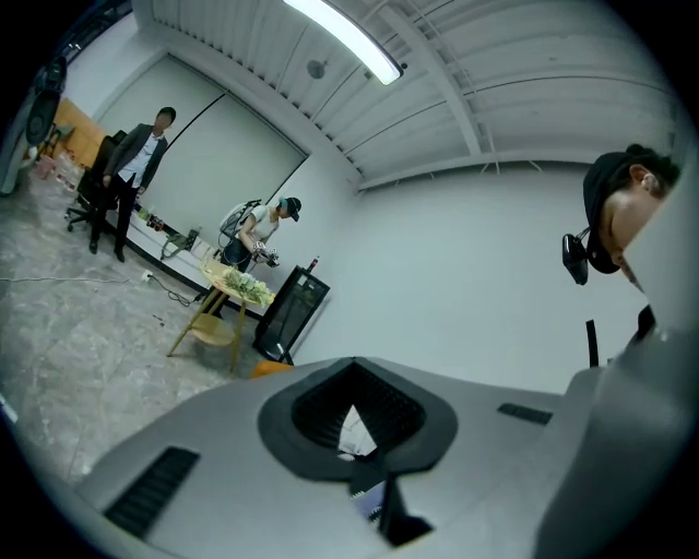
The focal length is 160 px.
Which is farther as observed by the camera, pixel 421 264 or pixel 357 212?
pixel 357 212

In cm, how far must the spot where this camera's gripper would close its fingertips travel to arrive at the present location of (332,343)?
121.0

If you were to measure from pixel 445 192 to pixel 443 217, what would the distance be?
30.4 centimetres

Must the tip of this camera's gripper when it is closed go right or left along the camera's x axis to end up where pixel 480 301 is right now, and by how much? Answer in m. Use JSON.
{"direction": "right", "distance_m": 0.622}

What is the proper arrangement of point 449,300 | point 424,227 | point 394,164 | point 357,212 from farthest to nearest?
point 357,212 > point 394,164 > point 424,227 > point 449,300

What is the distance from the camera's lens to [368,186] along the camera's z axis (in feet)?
6.650

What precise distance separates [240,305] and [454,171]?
106.14 inches

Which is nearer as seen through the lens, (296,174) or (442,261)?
(442,261)

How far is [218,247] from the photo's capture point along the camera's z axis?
1583 mm

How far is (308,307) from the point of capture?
1454 mm

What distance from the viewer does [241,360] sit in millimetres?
1067

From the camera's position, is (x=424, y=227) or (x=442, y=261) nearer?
(x=442, y=261)

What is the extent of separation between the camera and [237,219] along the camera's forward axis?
116.8 cm

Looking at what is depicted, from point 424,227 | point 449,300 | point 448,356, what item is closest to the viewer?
point 448,356

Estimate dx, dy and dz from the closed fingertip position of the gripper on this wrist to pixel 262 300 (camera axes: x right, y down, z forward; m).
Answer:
(-0.477, 0.082, 0.712)

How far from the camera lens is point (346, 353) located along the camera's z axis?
1.073 metres

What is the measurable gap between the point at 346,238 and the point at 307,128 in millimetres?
1521

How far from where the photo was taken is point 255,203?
1.208 m

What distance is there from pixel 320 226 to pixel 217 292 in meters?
1.463

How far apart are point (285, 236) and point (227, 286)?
120.8 centimetres

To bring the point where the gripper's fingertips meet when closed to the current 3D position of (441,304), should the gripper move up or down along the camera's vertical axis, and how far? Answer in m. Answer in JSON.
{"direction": "down", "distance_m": 0.100}

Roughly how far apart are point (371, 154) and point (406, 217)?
3.347 ft

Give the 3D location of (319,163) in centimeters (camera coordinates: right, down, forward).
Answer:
(-39.0, -143.6, 185.2)

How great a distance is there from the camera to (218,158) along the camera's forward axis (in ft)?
4.495

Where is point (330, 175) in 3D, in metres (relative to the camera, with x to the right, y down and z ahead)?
(-0.257, -1.317, 1.962)

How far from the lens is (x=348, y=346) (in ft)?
3.585

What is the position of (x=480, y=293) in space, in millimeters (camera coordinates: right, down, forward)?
(644, 88, 693)
